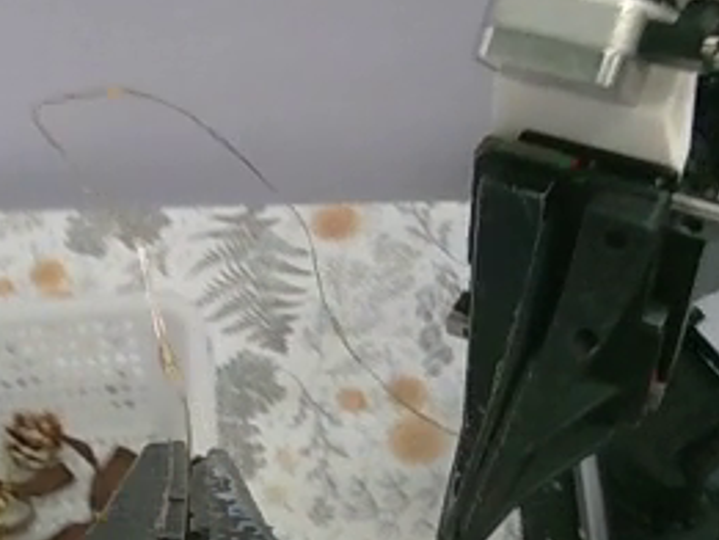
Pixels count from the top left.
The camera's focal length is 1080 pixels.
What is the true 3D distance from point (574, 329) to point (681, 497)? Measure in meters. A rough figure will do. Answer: 0.38 m.
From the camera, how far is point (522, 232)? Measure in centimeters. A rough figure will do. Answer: 34 cm.
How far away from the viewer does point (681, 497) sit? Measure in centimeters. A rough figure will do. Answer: 68 cm.
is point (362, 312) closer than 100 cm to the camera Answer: Yes.
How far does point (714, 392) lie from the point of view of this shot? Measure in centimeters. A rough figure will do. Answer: 60 cm.
